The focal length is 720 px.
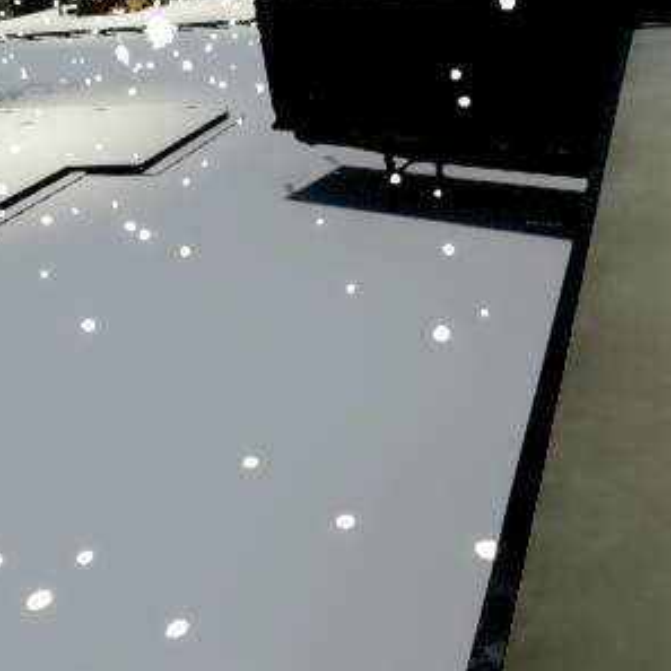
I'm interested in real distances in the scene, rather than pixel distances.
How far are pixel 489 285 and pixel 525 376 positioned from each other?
2529 mm

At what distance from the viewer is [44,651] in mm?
6263

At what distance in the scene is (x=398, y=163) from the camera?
1669cm

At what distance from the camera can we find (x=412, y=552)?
21.8 ft

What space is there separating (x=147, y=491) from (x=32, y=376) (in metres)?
3.57

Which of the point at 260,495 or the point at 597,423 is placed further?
the point at 260,495

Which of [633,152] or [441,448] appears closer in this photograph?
[633,152]

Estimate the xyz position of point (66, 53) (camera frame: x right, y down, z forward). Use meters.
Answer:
(-12.28, -12.72, 36.33)

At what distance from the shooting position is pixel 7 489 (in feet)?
27.5

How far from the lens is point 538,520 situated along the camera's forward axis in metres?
1.49

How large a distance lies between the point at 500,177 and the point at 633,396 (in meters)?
14.0

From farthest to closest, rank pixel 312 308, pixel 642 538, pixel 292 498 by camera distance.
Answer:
1. pixel 312 308
2. pixel 292 498
3. pixel 642 538

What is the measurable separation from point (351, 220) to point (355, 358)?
4972mm

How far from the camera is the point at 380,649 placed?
576 cm

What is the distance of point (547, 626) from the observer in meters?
1.26

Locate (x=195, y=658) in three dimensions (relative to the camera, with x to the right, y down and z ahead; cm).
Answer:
(-119, 278, 596)

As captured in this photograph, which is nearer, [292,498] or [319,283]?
[292,498]

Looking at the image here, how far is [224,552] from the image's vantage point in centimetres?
699

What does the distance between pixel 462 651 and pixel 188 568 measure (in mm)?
2790

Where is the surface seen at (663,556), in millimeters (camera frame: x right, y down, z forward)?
(656, 445, 1360)

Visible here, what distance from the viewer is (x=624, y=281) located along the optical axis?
2.36 metres

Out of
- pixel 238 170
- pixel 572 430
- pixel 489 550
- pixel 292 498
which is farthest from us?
pixel 238 170

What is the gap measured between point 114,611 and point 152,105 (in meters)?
19.5
